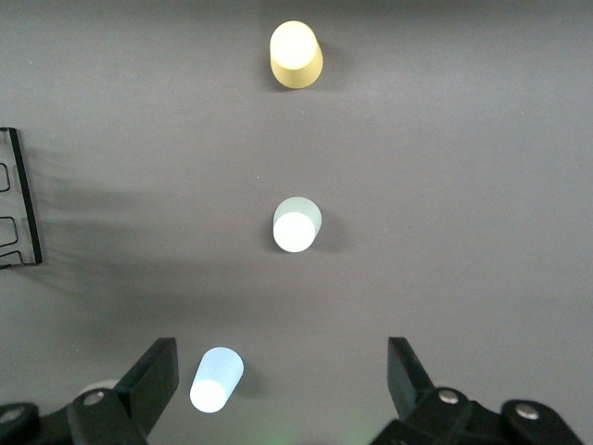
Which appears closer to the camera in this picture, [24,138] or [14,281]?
[24,138]

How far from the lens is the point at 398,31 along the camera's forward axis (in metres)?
0.510

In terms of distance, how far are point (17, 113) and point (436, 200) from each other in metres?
0.672

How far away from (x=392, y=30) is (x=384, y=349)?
0.502 meters

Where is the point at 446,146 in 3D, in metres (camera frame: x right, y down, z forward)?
(0.222, -0.116, 0.539)

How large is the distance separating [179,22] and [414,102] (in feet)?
1.199

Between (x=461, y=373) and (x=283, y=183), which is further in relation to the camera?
(x=461, y=373)

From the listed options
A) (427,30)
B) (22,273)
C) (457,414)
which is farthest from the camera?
(22,273)

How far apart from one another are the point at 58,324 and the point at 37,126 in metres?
0.341

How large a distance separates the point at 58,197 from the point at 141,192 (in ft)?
0.462

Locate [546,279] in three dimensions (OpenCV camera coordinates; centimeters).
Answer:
(39.9, 9.0, 57.3)

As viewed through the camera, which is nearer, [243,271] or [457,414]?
[457,414]

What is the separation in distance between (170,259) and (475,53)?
1.854 feet

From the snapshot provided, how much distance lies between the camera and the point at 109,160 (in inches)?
22.33

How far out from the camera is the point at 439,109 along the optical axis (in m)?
0.529

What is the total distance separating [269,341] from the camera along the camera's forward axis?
61.9 cm

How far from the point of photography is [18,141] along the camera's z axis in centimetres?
56.8

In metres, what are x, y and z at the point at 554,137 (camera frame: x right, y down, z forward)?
(0.381, -0.128, 0.529)

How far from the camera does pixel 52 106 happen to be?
554 millimetres

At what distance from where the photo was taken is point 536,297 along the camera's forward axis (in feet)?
1.901

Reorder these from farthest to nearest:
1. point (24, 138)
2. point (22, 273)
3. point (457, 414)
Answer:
point (22, 273)
point (24, 138)
point (457, 414)

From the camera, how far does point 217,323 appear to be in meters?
0.616

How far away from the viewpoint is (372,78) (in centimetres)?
52.5
